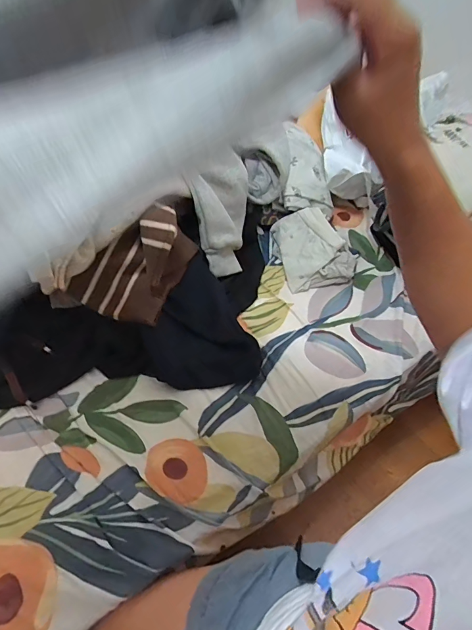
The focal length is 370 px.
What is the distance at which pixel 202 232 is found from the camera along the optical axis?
2.474 ft

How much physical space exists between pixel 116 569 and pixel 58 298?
519 millimetres

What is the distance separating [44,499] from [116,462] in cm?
11.6

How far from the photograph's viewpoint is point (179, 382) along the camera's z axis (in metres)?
0.715

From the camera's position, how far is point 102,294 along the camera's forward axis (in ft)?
2.414

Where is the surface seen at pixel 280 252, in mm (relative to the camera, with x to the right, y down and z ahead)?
(106, -150, 883)

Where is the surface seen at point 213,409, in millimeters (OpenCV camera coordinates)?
(-40, 173, 680)

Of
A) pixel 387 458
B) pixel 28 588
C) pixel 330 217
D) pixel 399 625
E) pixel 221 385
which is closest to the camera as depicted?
pixel 399 625

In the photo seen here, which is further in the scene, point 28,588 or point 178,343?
point 178,343

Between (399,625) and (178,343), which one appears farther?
(178,343)

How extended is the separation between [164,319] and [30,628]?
0.492 metres

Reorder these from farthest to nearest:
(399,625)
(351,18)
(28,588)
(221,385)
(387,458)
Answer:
1. (387,458)
2. (221,385)
3. (28,588)
4. (351,18)
5. (399,625)

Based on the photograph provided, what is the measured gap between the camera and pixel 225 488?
617mm

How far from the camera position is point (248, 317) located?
0.794m

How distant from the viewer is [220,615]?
0.484 meters

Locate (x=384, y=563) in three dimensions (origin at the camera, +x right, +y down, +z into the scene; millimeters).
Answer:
(113, 188, 281)

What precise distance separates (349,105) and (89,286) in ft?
1.943

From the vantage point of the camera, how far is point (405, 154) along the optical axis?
27.7 cm

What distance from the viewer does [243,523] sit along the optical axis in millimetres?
632

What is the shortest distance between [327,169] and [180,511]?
2.714 ft

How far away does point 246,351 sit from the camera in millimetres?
728

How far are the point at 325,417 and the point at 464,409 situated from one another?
376mm

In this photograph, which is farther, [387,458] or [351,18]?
[387,458]
